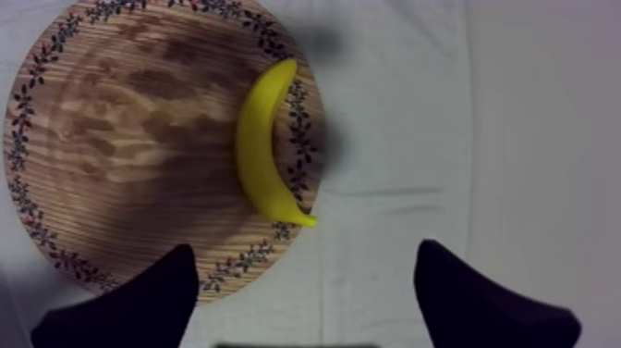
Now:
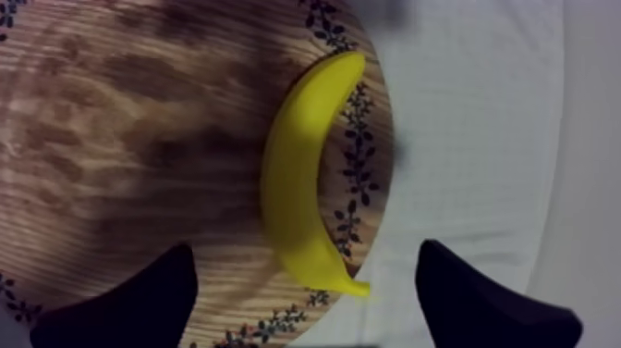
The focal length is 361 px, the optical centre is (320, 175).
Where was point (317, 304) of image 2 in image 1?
[281, 238]
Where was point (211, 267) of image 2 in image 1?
[204, 212]
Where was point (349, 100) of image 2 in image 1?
[290, 91]
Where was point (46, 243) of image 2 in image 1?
[85, 203]
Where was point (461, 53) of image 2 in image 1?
[372, 54]
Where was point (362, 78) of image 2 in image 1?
[297, 76]
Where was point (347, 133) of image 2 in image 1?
[290, 114]
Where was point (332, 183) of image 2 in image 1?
[283, 148]
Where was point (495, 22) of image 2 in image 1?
[400, 29]
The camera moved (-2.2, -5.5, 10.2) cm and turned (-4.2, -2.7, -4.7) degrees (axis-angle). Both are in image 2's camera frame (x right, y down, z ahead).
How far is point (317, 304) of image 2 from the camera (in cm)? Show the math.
Match in image 1: (281, 238)
Lens distortion: small
Without the rotation = (281, 238) rotated by (4.2, 2.7, 4.7) degrees = (295, 208)
Disparity in y = 208 - 304 = -96 px
Pixels from centre = 208 - 175 = 33 px
Depth = (focal length · move down - pixels from centre · move ahead) / disparity = (361 · (-5.5) - 33 · 10.2) / (-96) = (-1985.5 - 336.6) / (-96) = -2322.1 / (-96) = 24.2 cm
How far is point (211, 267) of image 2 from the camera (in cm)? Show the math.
Match in image 1: (204, 212)
Lens distortion: too large to triangulate
Depth ≈ 21.4 cm
